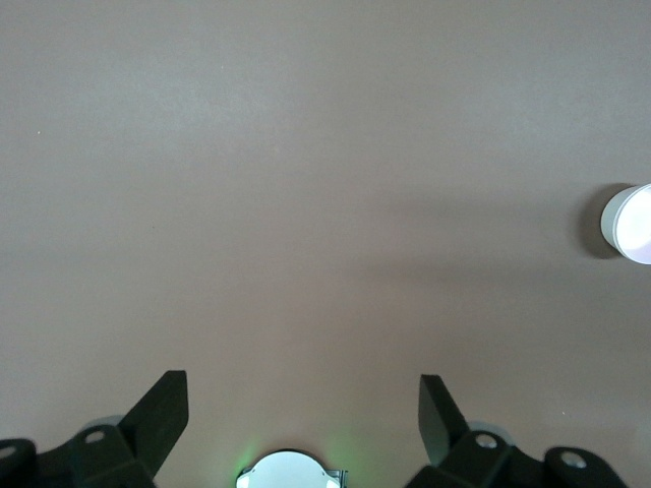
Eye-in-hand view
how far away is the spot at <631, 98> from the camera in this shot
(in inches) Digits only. 22.2
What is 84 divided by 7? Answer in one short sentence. 84 divided by 7 is 12.
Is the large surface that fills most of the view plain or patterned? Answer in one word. Plain
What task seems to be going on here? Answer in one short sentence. No clear task can be made out, as the gripper's fingers are open and not holding anything.
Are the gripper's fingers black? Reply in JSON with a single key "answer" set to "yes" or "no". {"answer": "yes"}
